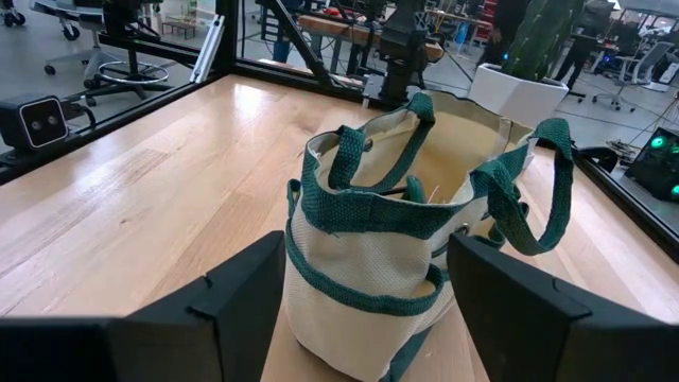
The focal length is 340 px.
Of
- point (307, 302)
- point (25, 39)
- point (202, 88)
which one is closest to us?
point (307, 302)

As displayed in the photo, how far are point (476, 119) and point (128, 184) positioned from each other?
1.095ft

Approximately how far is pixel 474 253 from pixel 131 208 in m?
0.317

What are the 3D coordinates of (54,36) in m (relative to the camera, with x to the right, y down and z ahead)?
(-2.889, -1.557, 3.490)

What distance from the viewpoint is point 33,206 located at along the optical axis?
11.48 inches

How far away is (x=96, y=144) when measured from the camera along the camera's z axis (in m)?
0.395

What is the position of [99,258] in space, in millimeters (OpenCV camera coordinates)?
(-180, 52, 258)

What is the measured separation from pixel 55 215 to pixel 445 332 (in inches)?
13.07

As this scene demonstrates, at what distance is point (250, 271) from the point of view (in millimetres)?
77

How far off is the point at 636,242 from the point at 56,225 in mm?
630

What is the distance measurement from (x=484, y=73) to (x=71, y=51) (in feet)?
13.027

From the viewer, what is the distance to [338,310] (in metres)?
0.155

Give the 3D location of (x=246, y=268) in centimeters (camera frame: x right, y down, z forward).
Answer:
(-2.1, 1.8, 7.9)

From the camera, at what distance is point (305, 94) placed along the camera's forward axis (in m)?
0.696

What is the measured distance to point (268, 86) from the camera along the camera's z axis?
2.296 ft

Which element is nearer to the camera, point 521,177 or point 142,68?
point 521,177

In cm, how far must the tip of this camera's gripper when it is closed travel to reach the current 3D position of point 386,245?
2.3

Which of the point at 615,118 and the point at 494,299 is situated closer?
the point at 494,299

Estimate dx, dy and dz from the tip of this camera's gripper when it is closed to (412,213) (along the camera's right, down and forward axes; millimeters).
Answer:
(16, -10, 12)

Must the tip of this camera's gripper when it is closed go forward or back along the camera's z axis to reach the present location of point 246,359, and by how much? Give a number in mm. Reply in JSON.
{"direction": "back", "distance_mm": 35}

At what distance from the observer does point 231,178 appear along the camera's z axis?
0.386 metres

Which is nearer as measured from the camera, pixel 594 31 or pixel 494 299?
pixel 494 299

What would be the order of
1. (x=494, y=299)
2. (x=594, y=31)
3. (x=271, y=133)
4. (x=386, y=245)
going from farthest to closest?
(x=594, y=31) > (x=271, y=133) > (x=386, y=245) > (x=494, y=299)

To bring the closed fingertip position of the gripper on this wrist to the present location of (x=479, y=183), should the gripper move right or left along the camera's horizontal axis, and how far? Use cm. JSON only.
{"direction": "right", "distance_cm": 4.5}

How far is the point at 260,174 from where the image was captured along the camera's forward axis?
40.6 cm

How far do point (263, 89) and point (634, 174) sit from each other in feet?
12.102

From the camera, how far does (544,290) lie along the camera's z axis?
0.224ft
